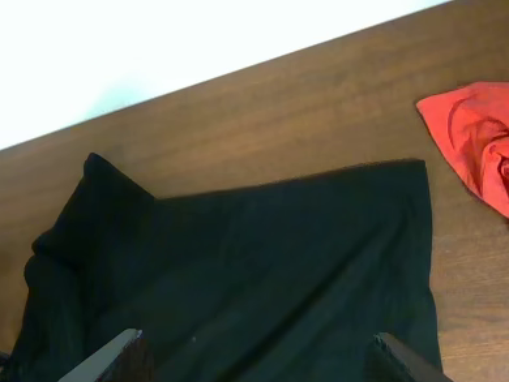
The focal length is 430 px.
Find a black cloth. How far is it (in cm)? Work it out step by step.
Location: (260, 275)
Opposite edges: (30, 291), (431, 298)
Size in pixels = sqrt((431 - 30)^2 + (298 - 291)^2) = 401 px
Actual size ≈ 51.9 cm
Depth = focal length * actual size / size in pixels = 430 * 51.9 / 401 = 55.7 cm
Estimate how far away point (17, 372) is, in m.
0.56
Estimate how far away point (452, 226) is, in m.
0.48
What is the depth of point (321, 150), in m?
0.56
